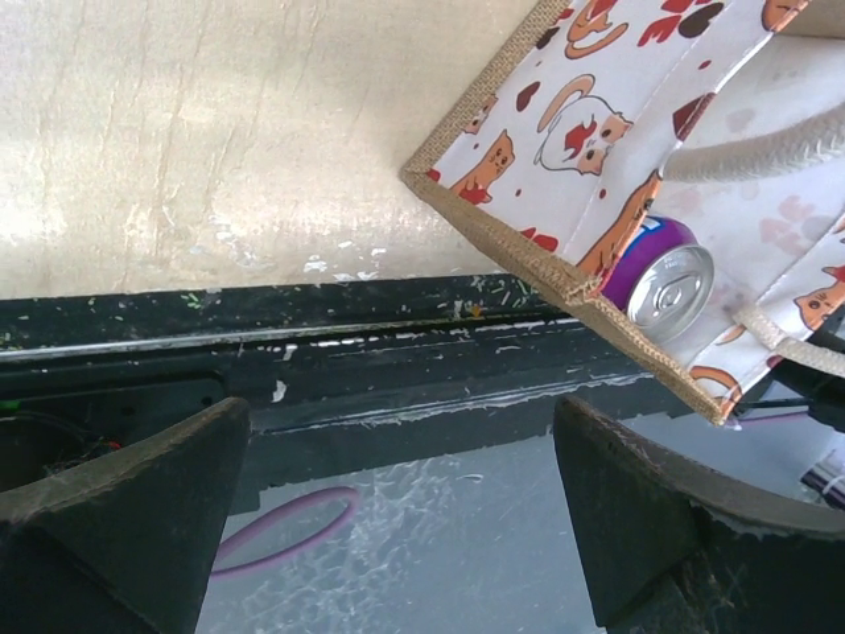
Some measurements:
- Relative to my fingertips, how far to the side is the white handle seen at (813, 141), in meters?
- Right 0.085 m
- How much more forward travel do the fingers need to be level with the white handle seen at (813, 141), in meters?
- Approximately 0.012 m
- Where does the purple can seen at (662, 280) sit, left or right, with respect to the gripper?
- Right
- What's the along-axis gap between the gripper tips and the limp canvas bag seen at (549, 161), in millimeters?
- Approximately 105 mm
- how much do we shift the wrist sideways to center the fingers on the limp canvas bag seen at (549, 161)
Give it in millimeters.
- Right 58 mm
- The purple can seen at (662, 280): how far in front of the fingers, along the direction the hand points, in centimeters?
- Approximately 9.1 cm
